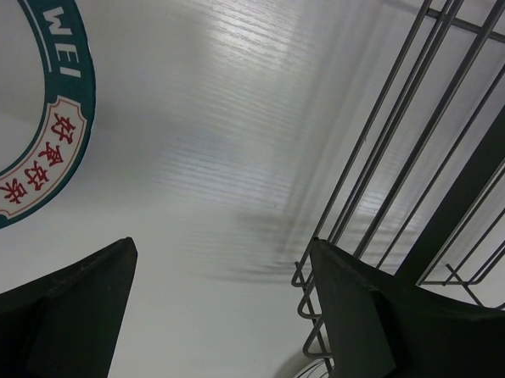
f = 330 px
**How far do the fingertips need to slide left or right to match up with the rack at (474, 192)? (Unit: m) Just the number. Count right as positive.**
+0.084

